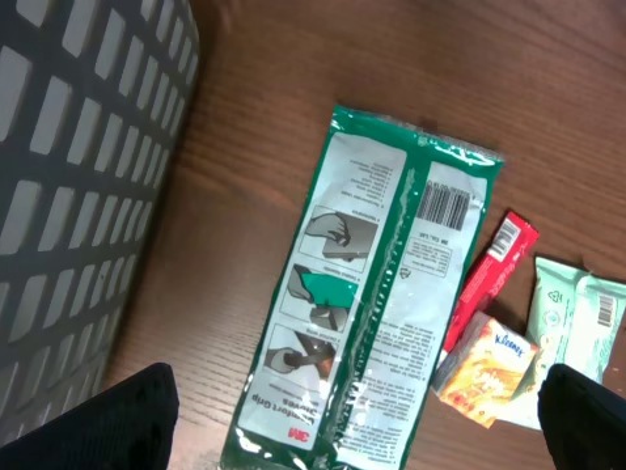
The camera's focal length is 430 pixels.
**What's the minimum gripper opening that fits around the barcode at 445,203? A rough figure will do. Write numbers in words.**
thirty-three millimetres

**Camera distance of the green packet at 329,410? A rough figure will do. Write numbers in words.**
three hundred nineteen millimetres

